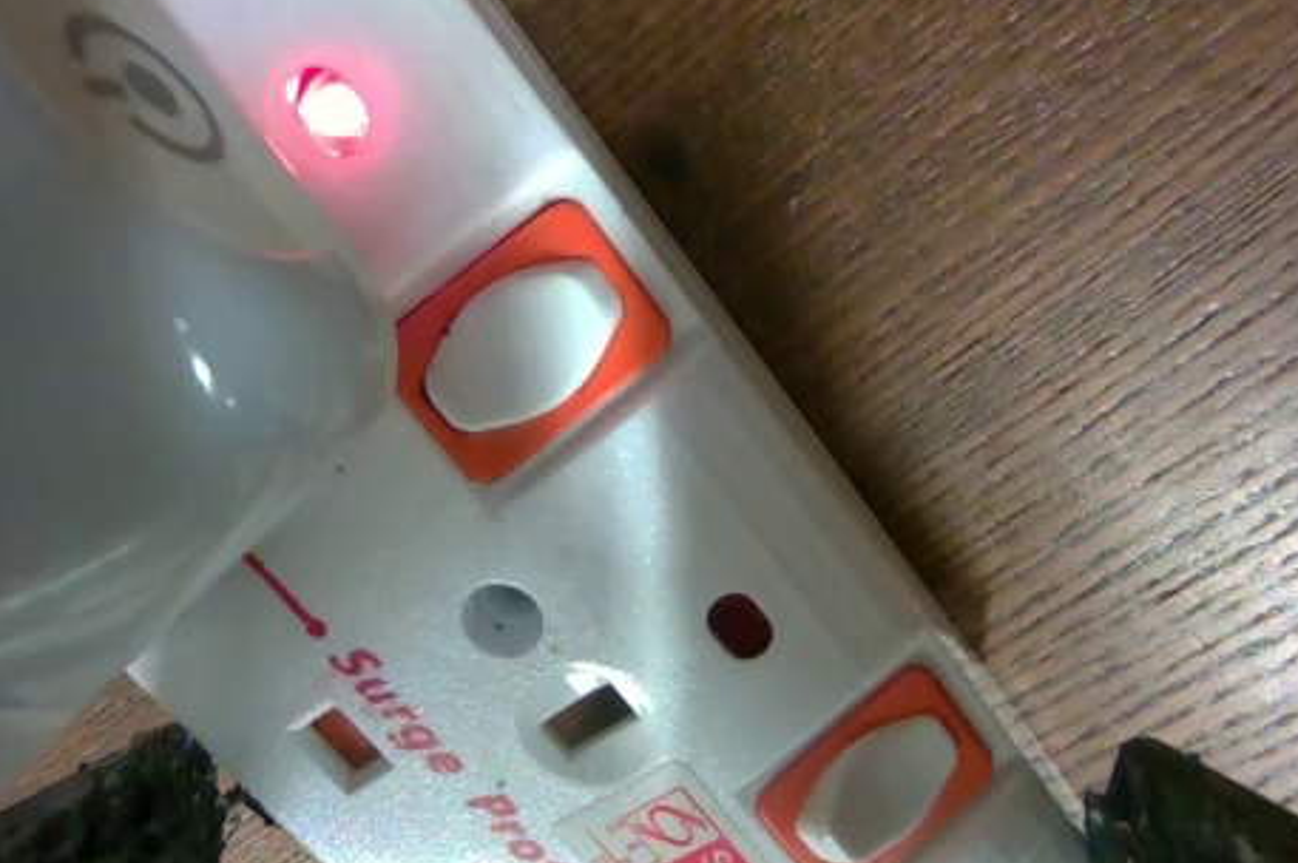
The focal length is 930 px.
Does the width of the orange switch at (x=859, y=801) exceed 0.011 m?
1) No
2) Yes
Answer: 2)
